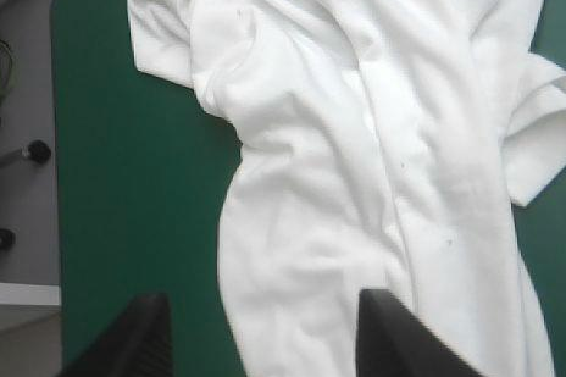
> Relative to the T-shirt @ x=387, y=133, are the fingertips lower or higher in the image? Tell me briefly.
In the image, the fingertips appear lower than the T-shirt @ x=387, y=133.
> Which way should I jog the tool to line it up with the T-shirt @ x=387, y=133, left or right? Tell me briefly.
It's right for the T-shirt @ x=387, y=133.
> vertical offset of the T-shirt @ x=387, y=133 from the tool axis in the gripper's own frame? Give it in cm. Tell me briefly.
The gripper should go 4.1 cm down.
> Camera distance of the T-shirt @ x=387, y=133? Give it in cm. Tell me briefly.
About 39.1 cm.
